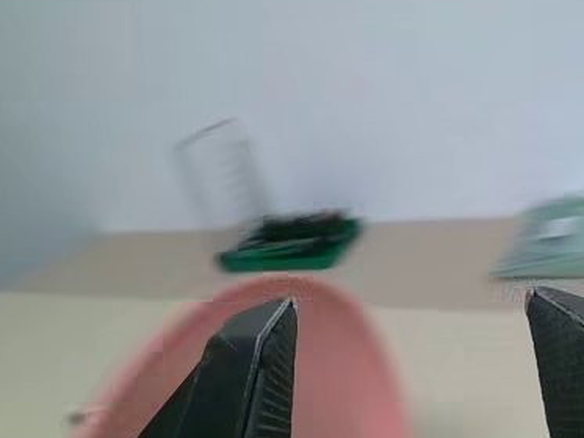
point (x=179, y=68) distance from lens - 85 cm
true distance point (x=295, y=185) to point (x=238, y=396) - 78 cm
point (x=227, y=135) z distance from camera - 86 cm
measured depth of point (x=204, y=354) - 8 cm
